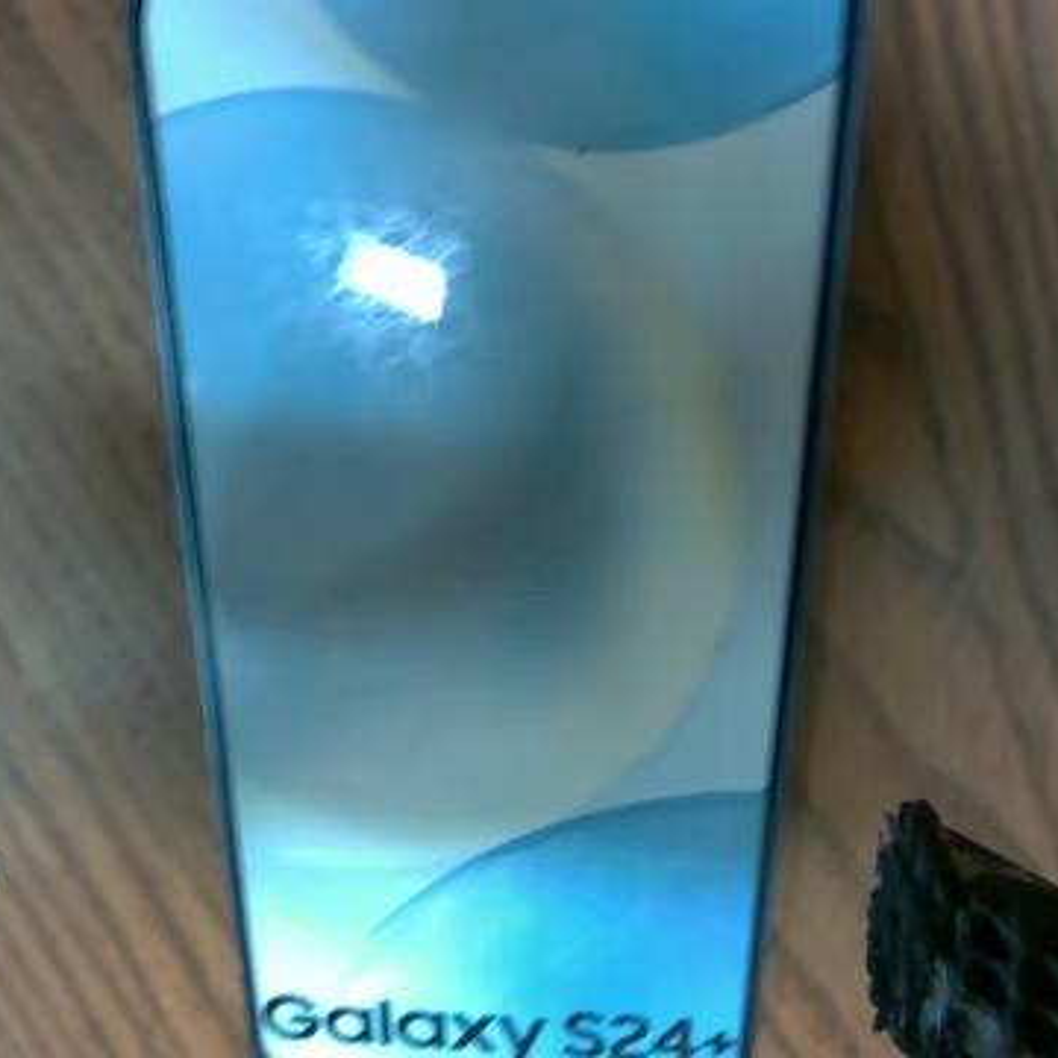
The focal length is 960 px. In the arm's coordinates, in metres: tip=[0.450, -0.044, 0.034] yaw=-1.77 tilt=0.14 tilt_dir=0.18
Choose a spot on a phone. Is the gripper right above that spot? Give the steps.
Phone: pixel (501, 195)
Going straight down, the gripper lands at: (440, 717)
Offset right in the picture ≈ 0.006 m
Offset up in the picture ≈ 0.063 m
Picture right, in the arm's axes = (cos(yaw), sin(yaw)) = (cos(-1.77), sin(-1.77)) = (-0.198, -0.980)
Picture up, in the arm's axes = (-sin(yaw), cos(yaw)) = (0.980, -0.198)
Move = offset right · picture right + offset up · picture up = 0.006 · (-0.198, -0.980) + 0.063 · (0.980, -0.198) = (0.061, -0.018) m
New position = tip + move = (0.450, -0.044) + (0.061, -0.018) = (0.511, -0.062) m
Length of the move = √(0.061² + (-0.018)²) = 0.064 m
Lined up (within 0.02 m)? 0.064 ≥ 0.02, so no
